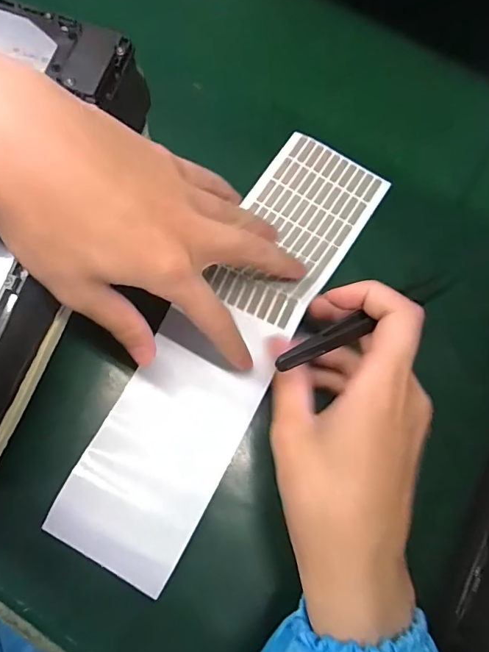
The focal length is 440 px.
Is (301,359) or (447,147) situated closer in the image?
(301,359)

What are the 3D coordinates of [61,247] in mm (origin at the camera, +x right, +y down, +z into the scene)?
(-73, -31, 169)

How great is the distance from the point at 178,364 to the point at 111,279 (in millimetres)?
103

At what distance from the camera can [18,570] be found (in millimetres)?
245

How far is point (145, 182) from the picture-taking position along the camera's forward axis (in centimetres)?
18.7

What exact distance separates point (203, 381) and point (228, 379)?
0.053 feet

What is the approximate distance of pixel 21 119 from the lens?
15.0 cm

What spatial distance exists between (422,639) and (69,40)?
12.92 inches

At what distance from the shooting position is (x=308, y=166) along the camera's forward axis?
1.097 feet

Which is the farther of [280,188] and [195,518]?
[280,188]

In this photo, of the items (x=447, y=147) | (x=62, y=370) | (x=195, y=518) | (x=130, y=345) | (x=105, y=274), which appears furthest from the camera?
(x=447, y=147)

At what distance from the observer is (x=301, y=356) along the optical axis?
22.8 centimetres

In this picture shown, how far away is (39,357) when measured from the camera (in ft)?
0.779

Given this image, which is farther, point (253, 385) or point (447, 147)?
point (447, 147)

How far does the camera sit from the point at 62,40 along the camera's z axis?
0.708 ft

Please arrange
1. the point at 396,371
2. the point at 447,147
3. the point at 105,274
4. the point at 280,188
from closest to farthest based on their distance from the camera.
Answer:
the point at 105,274 < the point at 396,371 < the point at 280,188 < the point at 447,147

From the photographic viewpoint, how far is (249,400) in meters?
0.272

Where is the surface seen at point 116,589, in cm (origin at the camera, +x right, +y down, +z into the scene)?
(-7.6, 15.6, 24.6)

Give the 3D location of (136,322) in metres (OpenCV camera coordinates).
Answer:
(-0.055, -0.001, 0.217)

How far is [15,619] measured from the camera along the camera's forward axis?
0.760 ft

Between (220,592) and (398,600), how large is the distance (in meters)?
0.098

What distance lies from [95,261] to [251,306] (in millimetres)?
120

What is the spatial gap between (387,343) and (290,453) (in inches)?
2.74
